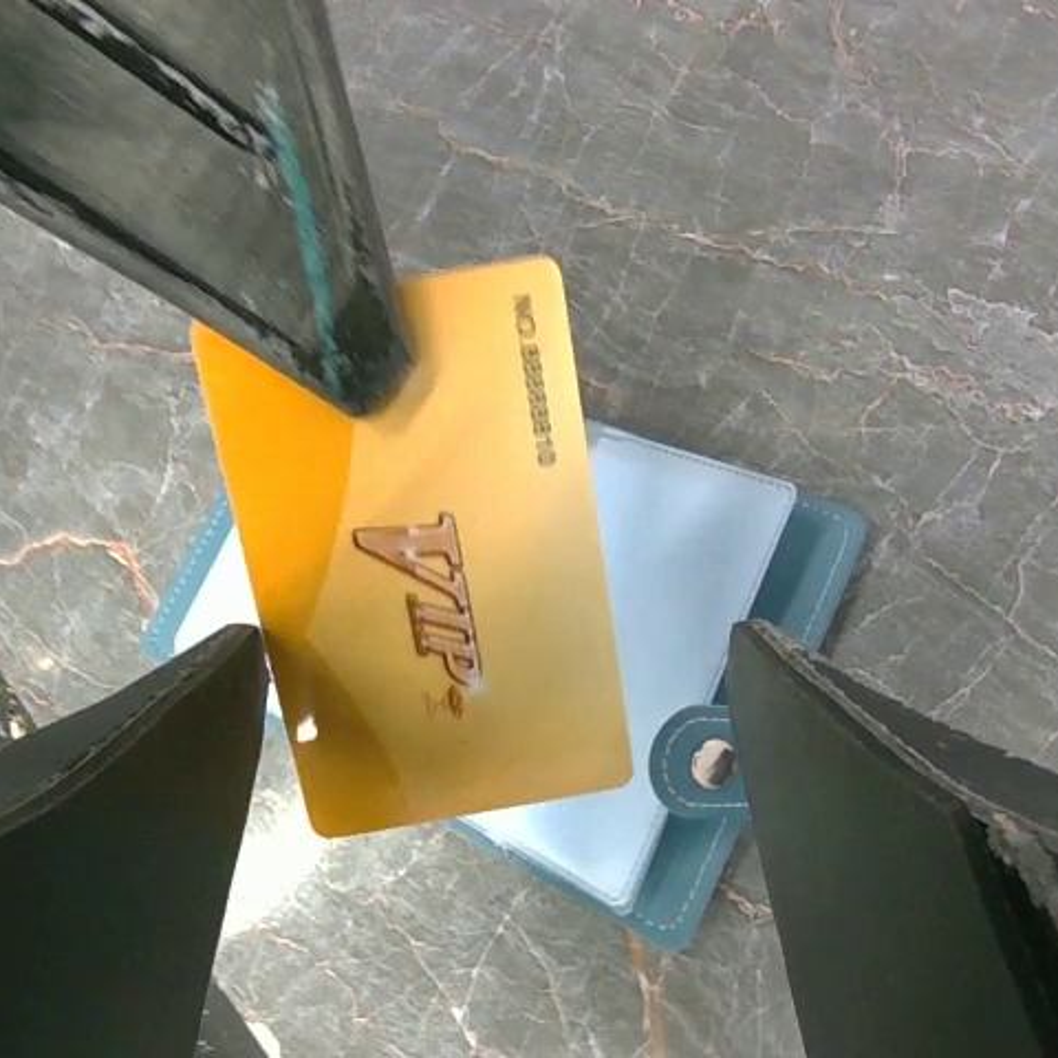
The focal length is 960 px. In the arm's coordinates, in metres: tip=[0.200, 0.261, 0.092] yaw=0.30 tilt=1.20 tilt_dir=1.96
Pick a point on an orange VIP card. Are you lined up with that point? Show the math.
Orange VIP card: at (408, 508)
Where the gripper would land if lowered vertically: (497, 641)
Error right in the picture ≈ -0.009 m
Error up in the picture ≈ 0.018 m
Picture right, in the arm's axes = (cos(yaw), sin(yaw)) = (cos(0.30), sin(0.30)) = (0.955, 0.296)
Picture up, in the arm's axes = (-sin(yaw), cos(yaw)) = (-0.296, 0.955)
Move = error right * picture right + error up * picture up = -0.009 * (0.955, 0.296) + 0.018 * (-0.296, 0.955) = (-0.014, 0.015) m
New position = tip + move = (0.200, 0.261) + (-0.014, 0.015) = (0.186, 0.276) m
Length of the move = sqrt((-0.014)^2 + 0.015^2) = 0.021 m
Lined up (within 0.02 m)? 0.021 >= 0.02, so no
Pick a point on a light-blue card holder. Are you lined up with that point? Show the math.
Light-blue card holder: at (726, 549)
Where the gripper would land if lowered vertically: (497, 641)
Error right in the picture ≈ 0.037 m
Error up in the picture ≈ 0.029 m
Picture right, in the arm's axes = (cos(yaw), sin(yaw)) = (cos(0.30), sin(0.30)) = (0.955, 0.296)
Picture up, in the arm's axes = (-sin(yaw), cos(yaw)) = (-0.296, 0.955)
Move = error right * picture right + error up * picture up = 0.037 * (0.955, 0.296) + 0.029 * (-0.296, 0.955) = (0.027, 0.039) m
New position = tip + move = (0.200, 0.261) + (0.027, 0.039) = (0.227, 0.300) m
Length of the move = sqrt(0.027^2 + 0.039^2) = 0.047 m
Lined up (within 0.02 m)? 0.047 >= 0.02, so no
